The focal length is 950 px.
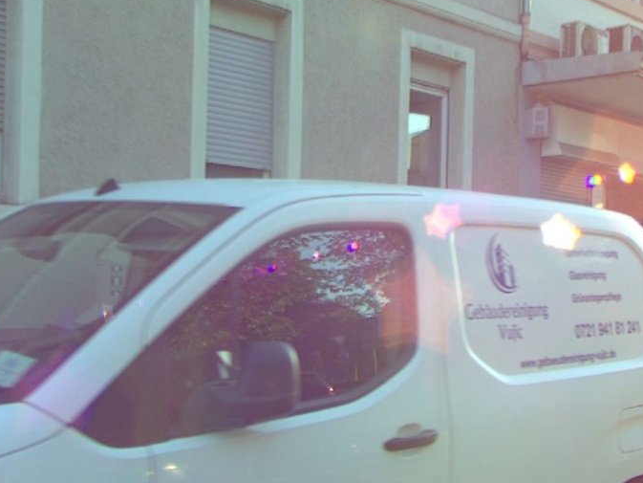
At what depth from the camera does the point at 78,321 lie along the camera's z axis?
2.49 m

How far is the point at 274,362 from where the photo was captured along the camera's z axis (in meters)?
3.27

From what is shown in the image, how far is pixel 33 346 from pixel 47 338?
14 cm

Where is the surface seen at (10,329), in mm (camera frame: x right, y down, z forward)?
(-911, 247, 2666)

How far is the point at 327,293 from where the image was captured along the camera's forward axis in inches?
124

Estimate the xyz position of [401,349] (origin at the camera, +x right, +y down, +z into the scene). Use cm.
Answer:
(24, 33, 309)

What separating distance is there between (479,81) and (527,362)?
330 inches

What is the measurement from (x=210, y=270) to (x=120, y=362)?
173cm

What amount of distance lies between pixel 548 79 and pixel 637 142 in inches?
99.2

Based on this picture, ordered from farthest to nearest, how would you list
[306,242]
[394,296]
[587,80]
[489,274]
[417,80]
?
1. [587,80]
2. [417,80]
3. [489,274]
4. [394,296]
5. [306,242]

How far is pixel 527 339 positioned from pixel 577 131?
974cm

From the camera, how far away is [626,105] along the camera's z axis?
541 inches

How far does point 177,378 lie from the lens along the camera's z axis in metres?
3.95

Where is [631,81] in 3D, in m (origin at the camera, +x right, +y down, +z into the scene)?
(3.62, -1.82, 12.16)

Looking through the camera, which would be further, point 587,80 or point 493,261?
point 587,80

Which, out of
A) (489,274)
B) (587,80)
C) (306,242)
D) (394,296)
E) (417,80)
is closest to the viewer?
(306,242)

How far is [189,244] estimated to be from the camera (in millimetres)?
2401

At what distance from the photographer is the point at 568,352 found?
3609 mm

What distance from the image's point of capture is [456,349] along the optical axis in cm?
314

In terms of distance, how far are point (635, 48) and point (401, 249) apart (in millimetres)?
11119

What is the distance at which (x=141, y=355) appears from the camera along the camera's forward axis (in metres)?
4.07

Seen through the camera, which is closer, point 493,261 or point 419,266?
point 419,266

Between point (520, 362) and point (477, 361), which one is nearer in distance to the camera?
point (477, 361)
